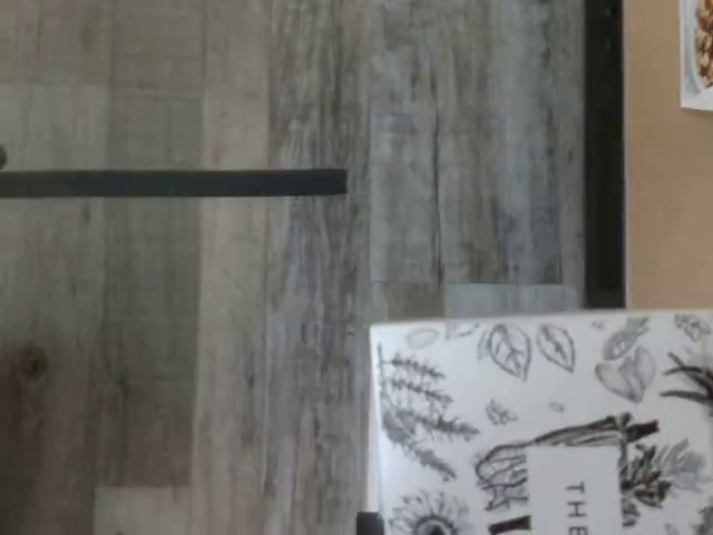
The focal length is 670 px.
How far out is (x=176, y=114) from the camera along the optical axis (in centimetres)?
47.8

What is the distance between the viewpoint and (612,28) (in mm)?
435

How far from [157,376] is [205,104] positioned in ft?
0.635

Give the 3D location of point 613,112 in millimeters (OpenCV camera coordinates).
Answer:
(158, -107, 431)

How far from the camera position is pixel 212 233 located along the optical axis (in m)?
0.471

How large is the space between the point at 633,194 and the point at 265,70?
10.37 inches

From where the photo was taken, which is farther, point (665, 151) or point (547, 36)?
point (547, 36)

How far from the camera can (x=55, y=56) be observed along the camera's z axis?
1.579 feet

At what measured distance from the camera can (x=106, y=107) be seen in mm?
478

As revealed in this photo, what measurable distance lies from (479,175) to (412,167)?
0.048 metres

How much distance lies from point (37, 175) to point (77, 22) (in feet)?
0.373

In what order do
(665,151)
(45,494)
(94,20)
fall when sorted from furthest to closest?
(94,20), (45,494), (665,151)

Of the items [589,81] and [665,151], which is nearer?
[665,151]

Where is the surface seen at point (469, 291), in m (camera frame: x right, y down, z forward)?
(0.073, 0.008, 0.471)

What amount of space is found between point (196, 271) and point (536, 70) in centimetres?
28.1

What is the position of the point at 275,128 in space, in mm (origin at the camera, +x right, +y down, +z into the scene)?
(-64, -107, 478)

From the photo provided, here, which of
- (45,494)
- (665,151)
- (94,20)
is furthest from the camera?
(94,20)

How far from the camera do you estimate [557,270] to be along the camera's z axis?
1.555 feet

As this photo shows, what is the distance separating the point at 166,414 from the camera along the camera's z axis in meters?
0.459

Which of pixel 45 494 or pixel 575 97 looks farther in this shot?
pixel 575 97

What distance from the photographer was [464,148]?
479mm

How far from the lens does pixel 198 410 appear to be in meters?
0.460

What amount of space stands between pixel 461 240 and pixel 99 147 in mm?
263
